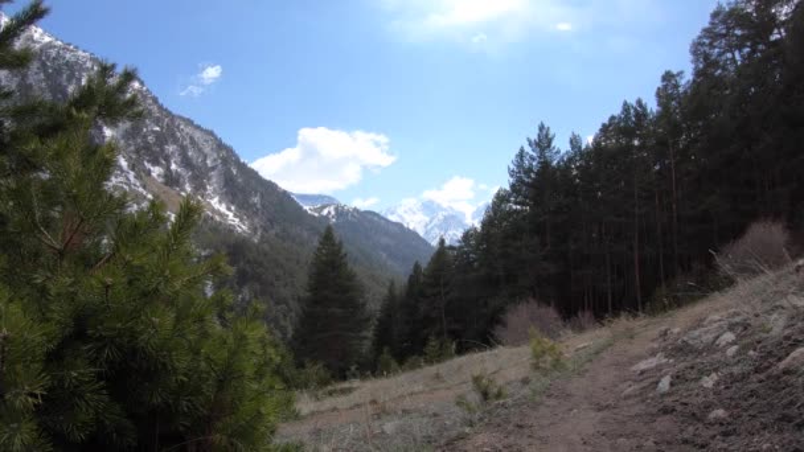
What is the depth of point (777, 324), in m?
4.160
